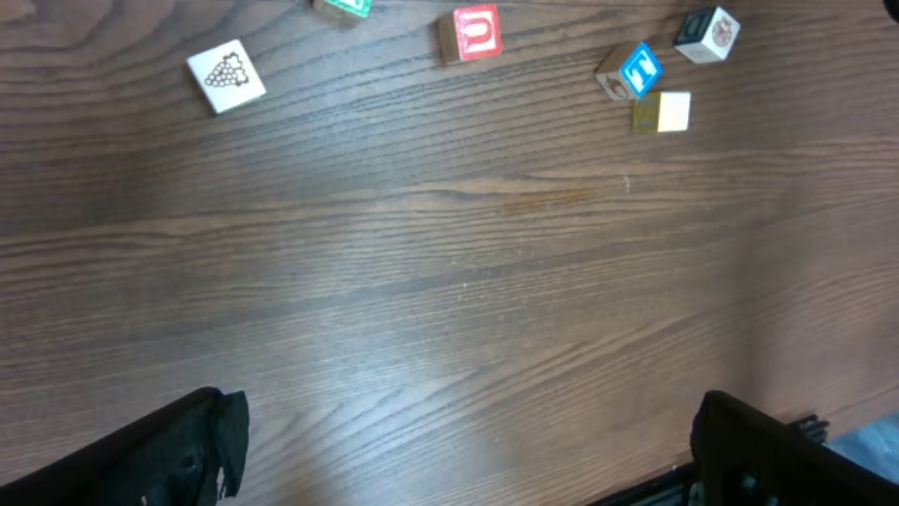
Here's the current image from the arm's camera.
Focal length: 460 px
How far does the arm still need to advance before the fingertips are even with the blue-topped cube near (628, 72), in cm? 29.1
how far left or right do the fingers have to go to be in line with the blue-topped cube near (628, 72)
(in cm) Positive means right. +13.3
